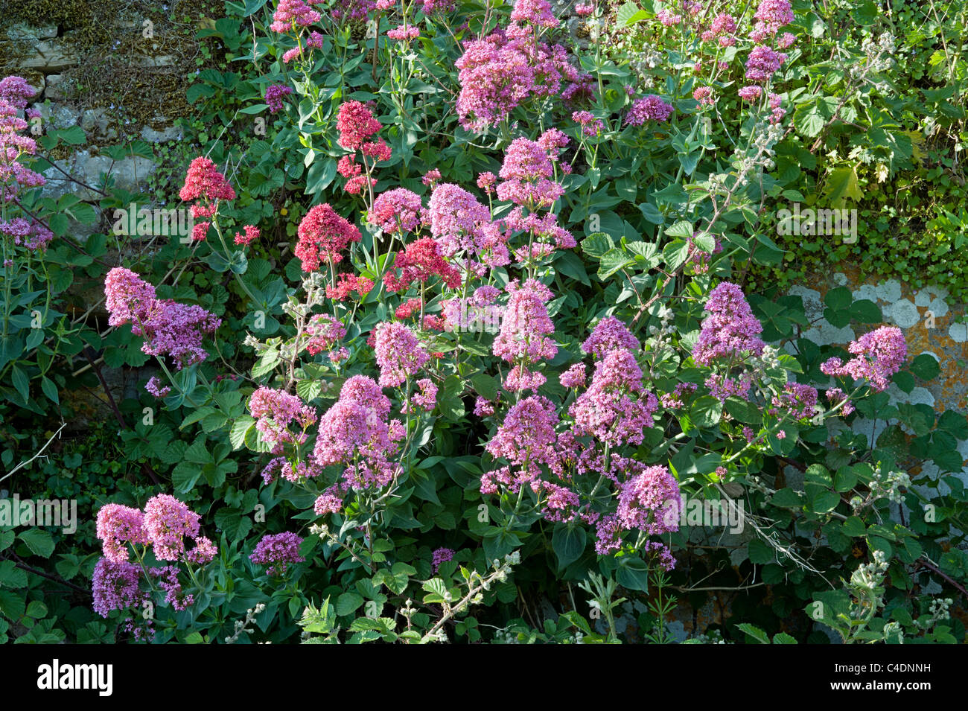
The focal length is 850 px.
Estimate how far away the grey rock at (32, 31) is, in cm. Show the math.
Endpoints: (0, 30), (58, 31)
Physical span: about 37.5 cm
Apparent span = sqrt((58 - 0)^2 + (31 - 30)^2) = 58 px
Depth = focal length * physical span / apparent span = 850 * 37.5 / 58 = 549.6 cm
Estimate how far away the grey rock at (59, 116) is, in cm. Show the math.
Endpoints: (41, 114), (79, 114)
Physical span: about 23.7 cm
Apparent span = 79 - 41 = 38 px
Depth = focal length * physical span / apparent span = 850 * 23.7 / 38 = 530.1 cm
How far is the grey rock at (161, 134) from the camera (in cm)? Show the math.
Endpoints: (140, 133), (182, 133)
Physical span: about 25.6 cm
Apparent span = 182 - 140 = 42 px
Depth = focal length * physical span / apparent span = 850 * 25.6 / 42 = 518.1 cm
